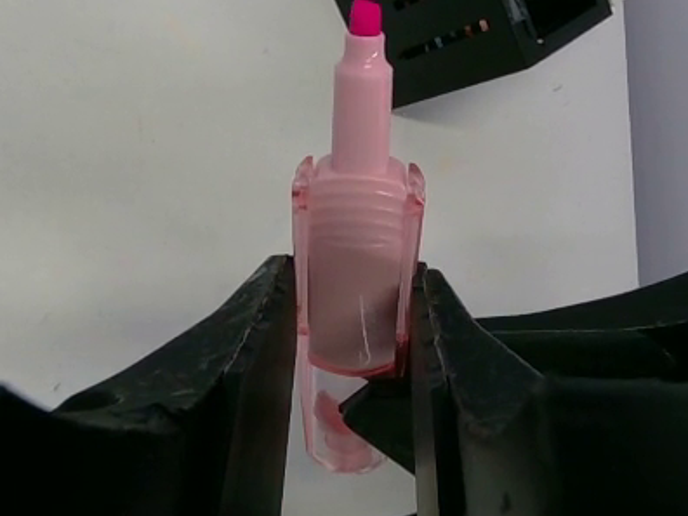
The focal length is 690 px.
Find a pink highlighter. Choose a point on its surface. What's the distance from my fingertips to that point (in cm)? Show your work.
Where the fingertips would meet: pixel (354, 280), depth: about 14.9 cm
Pink highlighter: pixel (357, 198), depth: about 12.9 cm
Forward = object depth - fingertip depth = 12.9 - 14.9 = -2.0 cm
Right of the fingertips: about 0.1 cm
Down from the fingertips: about -1.8 cm
Straight-line distance = sqrt(forward^2 + right^2 + down^2) = sqrt((-2.0)^2 + 0.1^2 + (-1.8)^2) = 2.7 cm
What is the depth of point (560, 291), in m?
0.60
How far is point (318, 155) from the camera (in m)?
0.44
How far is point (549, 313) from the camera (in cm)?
16.8
